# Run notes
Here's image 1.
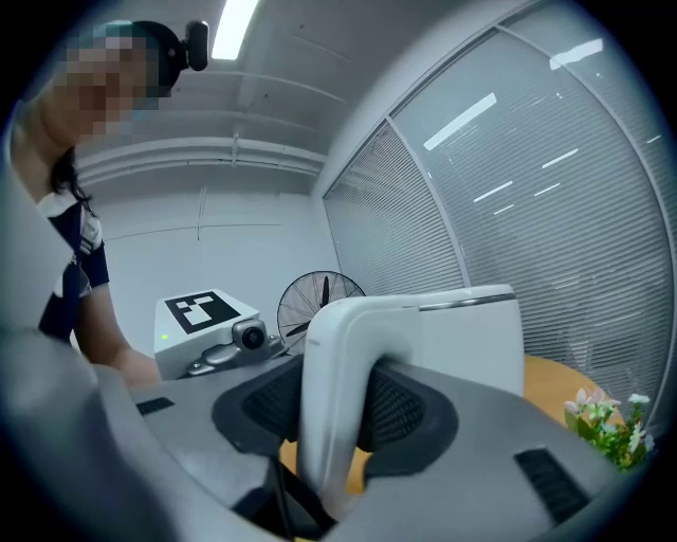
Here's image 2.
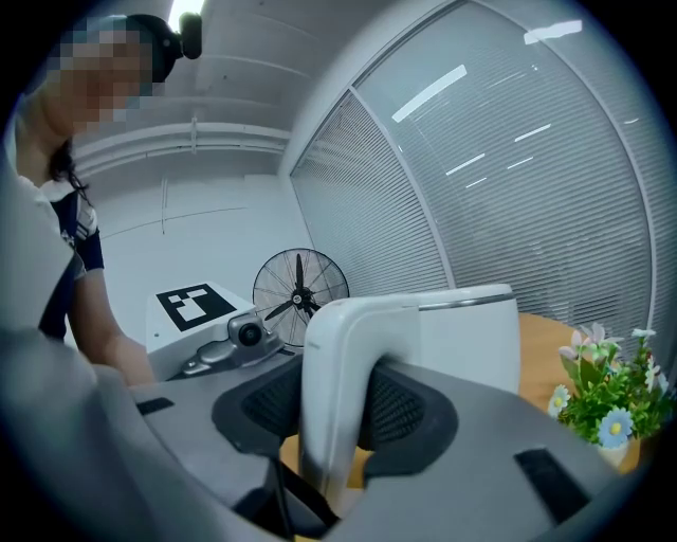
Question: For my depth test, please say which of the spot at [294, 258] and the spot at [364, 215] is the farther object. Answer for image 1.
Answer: the spot at [294, 258]

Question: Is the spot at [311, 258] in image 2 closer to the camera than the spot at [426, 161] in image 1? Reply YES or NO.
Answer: NO

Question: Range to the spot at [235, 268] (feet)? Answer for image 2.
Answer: 4.1 ft

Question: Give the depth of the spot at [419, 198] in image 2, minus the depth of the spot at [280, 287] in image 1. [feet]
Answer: -2.2 ft

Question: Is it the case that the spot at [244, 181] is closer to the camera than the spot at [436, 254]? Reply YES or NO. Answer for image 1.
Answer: NO

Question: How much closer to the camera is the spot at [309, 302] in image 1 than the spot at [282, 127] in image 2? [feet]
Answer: 0.6 ft

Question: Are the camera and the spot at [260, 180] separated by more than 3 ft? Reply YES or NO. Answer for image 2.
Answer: YES

